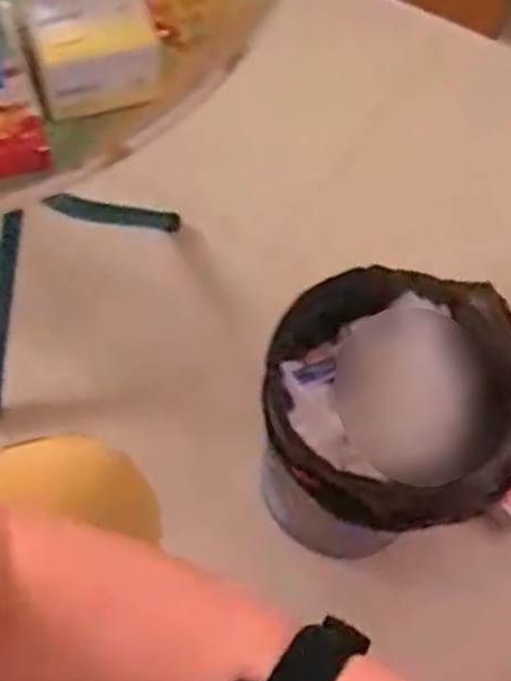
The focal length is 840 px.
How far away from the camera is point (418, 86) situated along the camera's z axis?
4.883ft

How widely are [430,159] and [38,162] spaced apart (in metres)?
1.242

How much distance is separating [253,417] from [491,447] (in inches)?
13.62

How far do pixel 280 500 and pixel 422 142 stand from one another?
0.959 m

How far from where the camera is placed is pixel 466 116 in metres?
1.540

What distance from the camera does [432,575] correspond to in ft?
3.133

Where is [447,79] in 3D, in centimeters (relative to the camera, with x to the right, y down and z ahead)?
(32.8, -44.7, 147.5)

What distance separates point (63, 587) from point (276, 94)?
43.17 inches

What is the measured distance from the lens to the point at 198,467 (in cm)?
97.6

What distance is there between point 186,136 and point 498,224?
0.722 m

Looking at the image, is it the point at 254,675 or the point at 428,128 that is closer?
the point at 254,675

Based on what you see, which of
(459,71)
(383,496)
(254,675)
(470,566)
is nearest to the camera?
(254,675)

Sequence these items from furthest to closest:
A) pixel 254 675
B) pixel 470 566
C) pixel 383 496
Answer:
pixel 470 566
pixel 383 496
pixel 254 675

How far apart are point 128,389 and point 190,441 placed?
9.5 centimetres

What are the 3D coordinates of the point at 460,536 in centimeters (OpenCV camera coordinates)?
(22.5, 21.7, 93.5)

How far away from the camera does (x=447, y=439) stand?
0.712 m

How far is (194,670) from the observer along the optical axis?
0.310 meters

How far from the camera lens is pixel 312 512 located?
84.2cm

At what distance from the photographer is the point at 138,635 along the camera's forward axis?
0.317 meters

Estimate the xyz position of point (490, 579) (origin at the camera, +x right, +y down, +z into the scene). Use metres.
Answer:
(0.258, 0.264, 0.936)

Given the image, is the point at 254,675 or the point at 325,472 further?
the point at 325,472

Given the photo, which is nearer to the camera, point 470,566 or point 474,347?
point 474,347

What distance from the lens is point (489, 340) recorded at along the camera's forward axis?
0.745 meters
